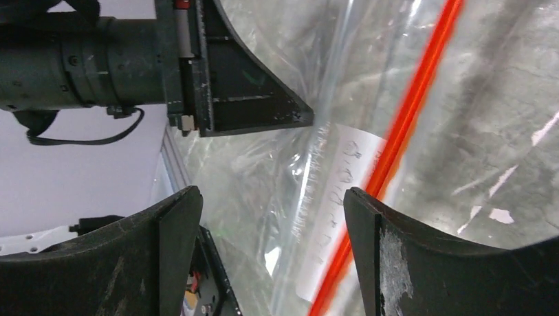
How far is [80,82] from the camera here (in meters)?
0.182

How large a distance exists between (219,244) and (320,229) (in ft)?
0.644

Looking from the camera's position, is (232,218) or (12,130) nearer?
(232,218)

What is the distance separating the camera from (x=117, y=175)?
634mm

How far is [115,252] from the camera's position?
74mm

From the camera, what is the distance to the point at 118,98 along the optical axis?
194mm

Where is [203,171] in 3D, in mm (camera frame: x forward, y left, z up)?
(442, 113, -20)

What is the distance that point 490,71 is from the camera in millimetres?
138

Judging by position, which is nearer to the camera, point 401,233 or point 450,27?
point 401,233

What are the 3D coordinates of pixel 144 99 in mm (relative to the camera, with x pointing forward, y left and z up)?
(197, 90, 39)

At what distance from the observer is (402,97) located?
176mm

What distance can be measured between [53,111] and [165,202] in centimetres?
15.5

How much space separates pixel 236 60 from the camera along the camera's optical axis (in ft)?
0.660

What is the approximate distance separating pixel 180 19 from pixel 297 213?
168 mm

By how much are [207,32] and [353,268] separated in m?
0.182

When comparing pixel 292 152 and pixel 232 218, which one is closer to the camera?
pixel 292 152

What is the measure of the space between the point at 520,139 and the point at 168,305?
159 millimetres

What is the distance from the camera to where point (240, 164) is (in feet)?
1.128

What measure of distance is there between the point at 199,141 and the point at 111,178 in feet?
0.970

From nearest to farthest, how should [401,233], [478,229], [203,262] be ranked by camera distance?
1. [401,233]
2. [478,229]
3. [203,262]

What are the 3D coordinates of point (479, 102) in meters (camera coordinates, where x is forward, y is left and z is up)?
(0.141, -0.097, 0.027)

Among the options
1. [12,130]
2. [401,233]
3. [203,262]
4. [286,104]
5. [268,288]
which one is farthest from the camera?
[12,130]

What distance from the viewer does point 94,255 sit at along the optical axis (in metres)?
0.067
